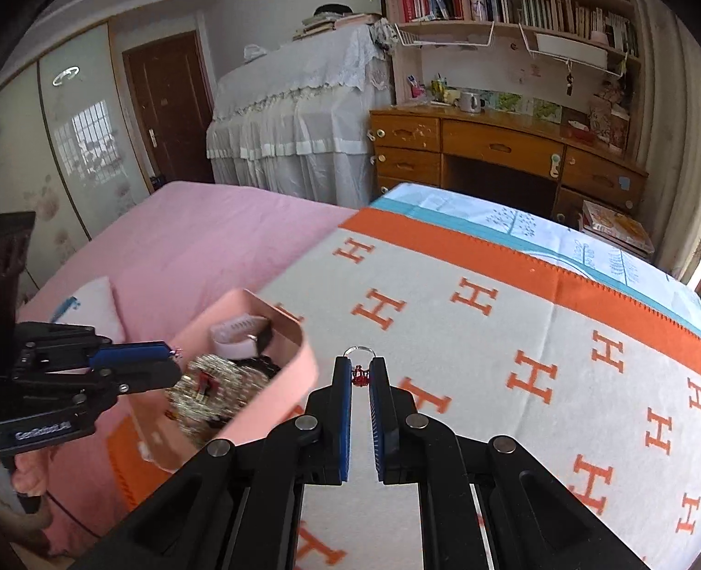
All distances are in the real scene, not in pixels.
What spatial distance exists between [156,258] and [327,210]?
589 millimetres

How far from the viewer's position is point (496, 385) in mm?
210

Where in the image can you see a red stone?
(361, 380)

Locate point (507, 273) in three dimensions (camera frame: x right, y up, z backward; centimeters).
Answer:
(19.2, 1.5, -31.0)

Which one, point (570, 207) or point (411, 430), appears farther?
point (570, 207)

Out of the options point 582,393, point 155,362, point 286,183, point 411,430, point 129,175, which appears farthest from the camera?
point 129,175

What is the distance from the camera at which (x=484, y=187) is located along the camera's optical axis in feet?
3.565

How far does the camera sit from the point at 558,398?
18.4 cm

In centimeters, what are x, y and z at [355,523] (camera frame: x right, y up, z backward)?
(0.2, -16.6, -14.5)

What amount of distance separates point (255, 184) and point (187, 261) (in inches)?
47.97

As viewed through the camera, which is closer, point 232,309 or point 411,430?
point 411,430

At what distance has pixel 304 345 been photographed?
22.0 cm

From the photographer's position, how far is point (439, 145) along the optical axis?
1.032 m

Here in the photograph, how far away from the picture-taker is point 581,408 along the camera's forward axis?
0.555 ft

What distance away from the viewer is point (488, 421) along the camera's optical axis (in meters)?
0.187

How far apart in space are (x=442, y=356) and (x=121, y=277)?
101.0 centimetres

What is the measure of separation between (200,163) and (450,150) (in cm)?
287.5

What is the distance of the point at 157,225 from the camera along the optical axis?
3.298 ft
